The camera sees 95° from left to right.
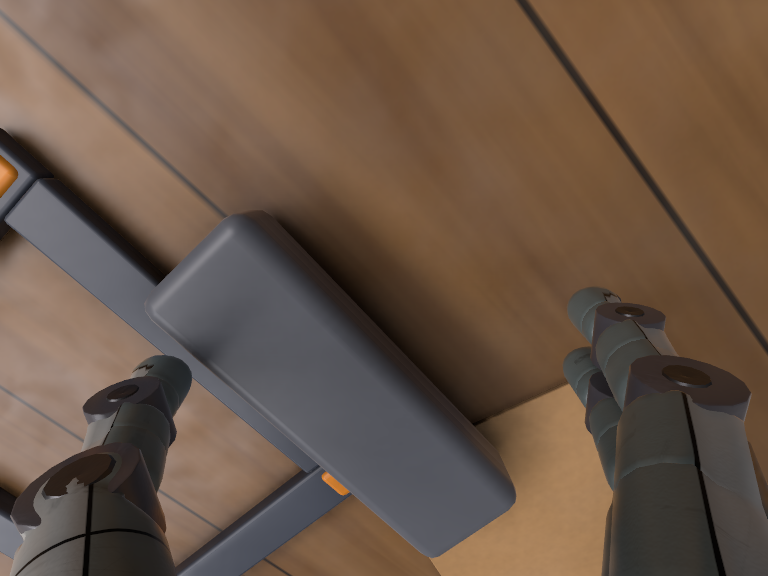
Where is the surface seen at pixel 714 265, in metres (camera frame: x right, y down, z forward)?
(0.152, -0.010, 0.163)

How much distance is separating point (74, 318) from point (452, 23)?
0.668ft

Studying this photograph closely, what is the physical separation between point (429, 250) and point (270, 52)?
0.099 metres

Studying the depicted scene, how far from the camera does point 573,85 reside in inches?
5.48

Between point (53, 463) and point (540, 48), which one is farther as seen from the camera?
point (53, 463)

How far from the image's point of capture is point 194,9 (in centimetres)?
12.8

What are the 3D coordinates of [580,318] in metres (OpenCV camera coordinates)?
(0.062, 0.010, 0.112)

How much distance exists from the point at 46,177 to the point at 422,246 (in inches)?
6.02

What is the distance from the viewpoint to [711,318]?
0.559 feet

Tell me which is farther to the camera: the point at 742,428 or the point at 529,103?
the point at 529,103

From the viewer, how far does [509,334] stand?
170 mm

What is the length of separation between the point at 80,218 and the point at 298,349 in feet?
0.334

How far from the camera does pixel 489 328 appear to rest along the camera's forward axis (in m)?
0.168

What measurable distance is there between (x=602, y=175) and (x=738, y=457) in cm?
12.8

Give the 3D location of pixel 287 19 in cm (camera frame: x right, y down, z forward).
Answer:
(-3.6, -9.9, 13.0)

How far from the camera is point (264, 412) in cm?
13.7

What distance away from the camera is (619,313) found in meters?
0.097

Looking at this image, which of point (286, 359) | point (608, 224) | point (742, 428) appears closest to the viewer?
point (742, 428)

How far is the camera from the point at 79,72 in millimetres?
133

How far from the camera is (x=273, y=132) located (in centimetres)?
14.1

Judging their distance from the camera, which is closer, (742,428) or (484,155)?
(742,428)

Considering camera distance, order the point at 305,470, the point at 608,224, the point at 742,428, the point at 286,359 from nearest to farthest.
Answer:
the point at 742,428 < the point at 286,359 < the point at 608,224 < the point at 305,470

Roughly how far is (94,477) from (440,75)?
0.158 m
